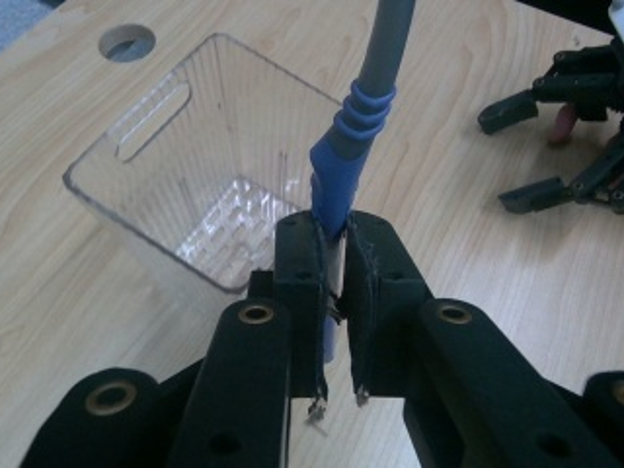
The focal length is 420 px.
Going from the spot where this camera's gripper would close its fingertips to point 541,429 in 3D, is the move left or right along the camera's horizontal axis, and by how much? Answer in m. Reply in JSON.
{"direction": "right", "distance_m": 0.023}

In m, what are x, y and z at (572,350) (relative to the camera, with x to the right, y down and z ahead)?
(0.164, 0.073, 0.274)

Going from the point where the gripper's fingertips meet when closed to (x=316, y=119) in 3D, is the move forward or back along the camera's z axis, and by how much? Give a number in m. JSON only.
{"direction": "forward", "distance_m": 0.109}

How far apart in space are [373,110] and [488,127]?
0.291 metres

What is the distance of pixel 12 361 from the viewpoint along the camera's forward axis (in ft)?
0.795

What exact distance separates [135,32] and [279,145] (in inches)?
9.19

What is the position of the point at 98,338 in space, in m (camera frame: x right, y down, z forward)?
(-0.131, 0.064, 0.253)

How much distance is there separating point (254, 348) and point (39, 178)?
1.016 ft

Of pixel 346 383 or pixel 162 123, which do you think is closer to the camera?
pixel 162 123

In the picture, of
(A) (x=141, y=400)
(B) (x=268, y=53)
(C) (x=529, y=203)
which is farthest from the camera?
(B) (x=268, y=53)

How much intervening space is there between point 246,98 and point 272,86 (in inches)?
0.92

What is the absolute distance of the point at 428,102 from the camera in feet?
1.187

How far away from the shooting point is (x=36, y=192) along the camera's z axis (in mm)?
295

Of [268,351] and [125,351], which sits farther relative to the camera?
[125,351]

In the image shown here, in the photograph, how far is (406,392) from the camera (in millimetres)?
84

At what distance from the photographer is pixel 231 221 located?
296mm

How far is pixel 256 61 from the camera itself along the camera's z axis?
0.710 ft

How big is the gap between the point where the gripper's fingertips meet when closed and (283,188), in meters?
0.188

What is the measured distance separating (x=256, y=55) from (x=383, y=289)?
174 mm

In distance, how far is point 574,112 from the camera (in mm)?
327

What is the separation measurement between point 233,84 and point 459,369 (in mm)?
211

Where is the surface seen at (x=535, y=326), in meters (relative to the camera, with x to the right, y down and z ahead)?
(0.143, 0.060, 0.279)

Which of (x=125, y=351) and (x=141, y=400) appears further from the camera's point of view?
(x=125, y=351)

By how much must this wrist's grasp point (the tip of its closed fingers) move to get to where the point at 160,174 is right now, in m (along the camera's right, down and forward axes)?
(-0.086, -0.040, 0.112)

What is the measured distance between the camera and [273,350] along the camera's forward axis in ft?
0.211

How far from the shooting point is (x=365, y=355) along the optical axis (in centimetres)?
8.3

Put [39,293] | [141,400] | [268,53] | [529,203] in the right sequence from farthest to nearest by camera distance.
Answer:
[268,53]
[529,203]
[39,293]
[141,400]
